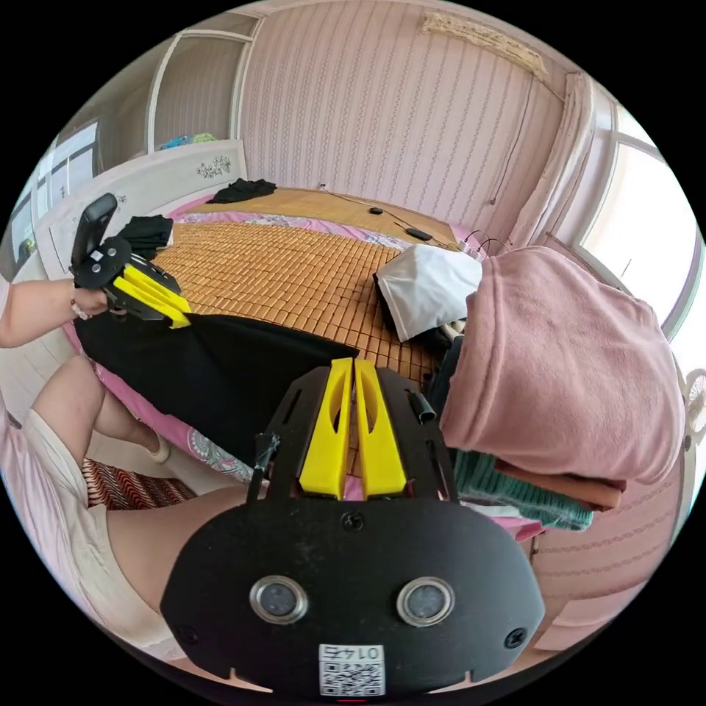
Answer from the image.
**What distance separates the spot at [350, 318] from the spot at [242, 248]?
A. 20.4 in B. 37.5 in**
A.

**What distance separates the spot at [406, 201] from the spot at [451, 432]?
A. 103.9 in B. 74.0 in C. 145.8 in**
B.

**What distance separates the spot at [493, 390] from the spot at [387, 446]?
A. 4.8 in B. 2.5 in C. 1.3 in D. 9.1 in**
B.

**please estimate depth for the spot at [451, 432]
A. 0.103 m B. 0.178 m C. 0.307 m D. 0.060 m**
A.

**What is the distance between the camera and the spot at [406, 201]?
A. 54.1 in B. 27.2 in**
A.

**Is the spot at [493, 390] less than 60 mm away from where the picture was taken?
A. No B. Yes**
A.

